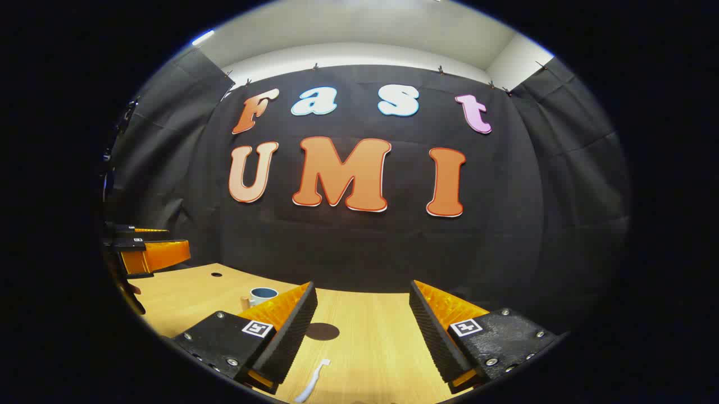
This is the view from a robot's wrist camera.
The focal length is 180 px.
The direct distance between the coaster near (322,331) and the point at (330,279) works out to 0.312 metres.
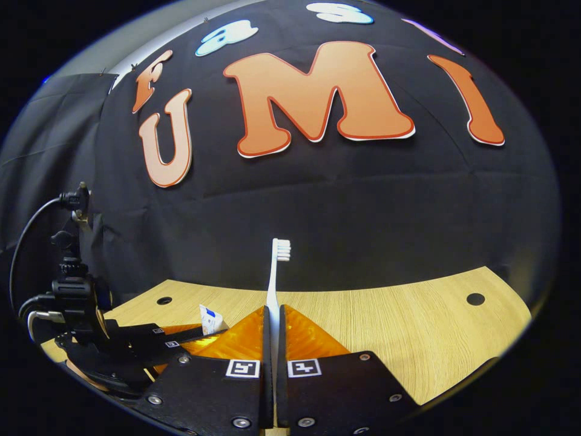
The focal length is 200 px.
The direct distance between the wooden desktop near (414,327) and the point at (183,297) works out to 0.607 metres.
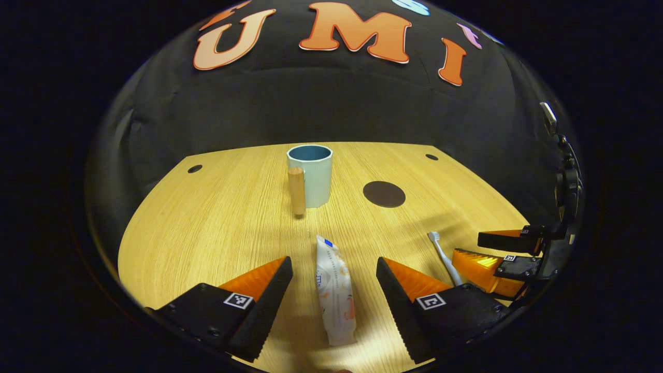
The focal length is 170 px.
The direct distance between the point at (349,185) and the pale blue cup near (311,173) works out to 0.136 metres.
